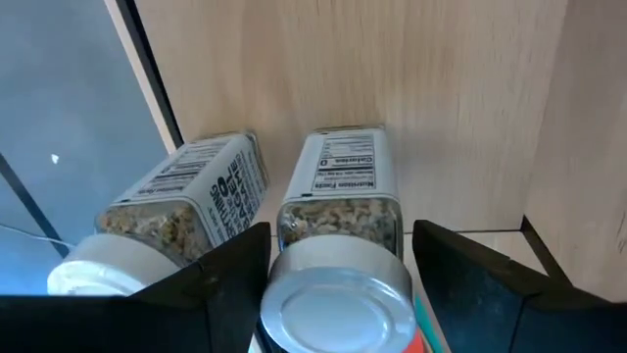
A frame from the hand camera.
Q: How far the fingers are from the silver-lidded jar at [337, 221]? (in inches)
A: 0.3
